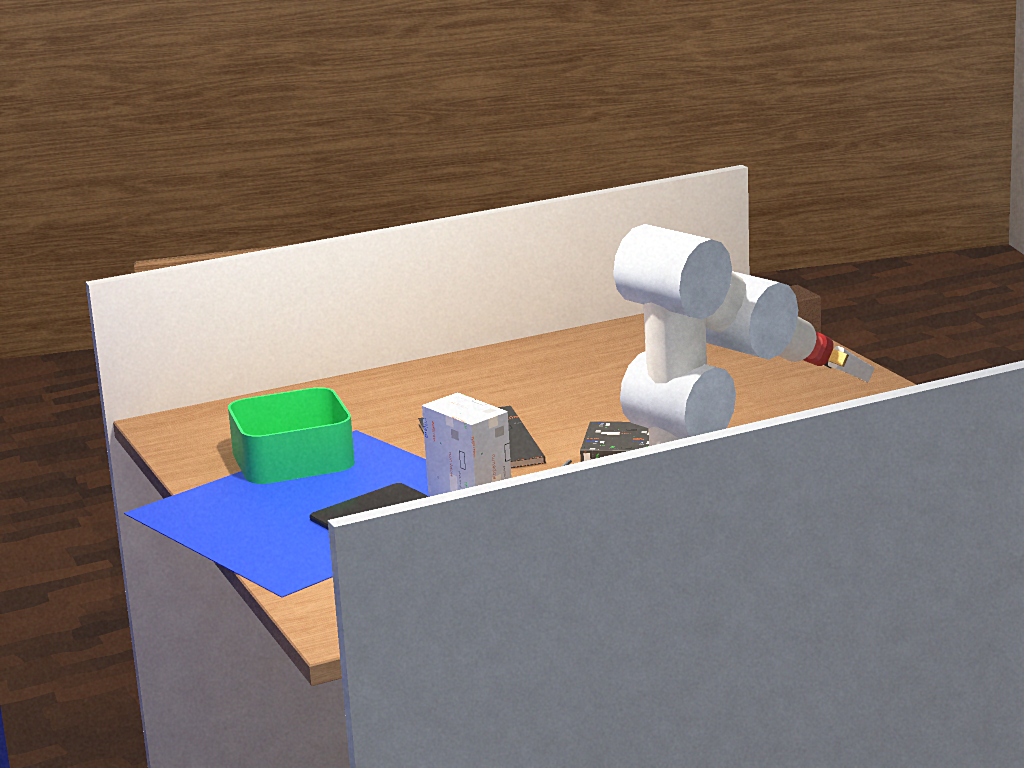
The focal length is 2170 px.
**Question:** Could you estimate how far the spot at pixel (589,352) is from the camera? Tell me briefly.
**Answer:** Looks like 11.3 feet.

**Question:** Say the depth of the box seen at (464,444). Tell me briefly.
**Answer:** 9.0 feet, roughly.

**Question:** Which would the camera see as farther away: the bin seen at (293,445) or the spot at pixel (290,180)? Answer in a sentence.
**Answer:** The spot at pixel (290,180) is the farther one.

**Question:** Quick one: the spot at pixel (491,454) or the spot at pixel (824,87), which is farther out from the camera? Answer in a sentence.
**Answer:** The spot at pixel (824,87) is more distant.

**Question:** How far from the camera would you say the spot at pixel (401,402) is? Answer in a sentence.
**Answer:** That's 10.8 feet.

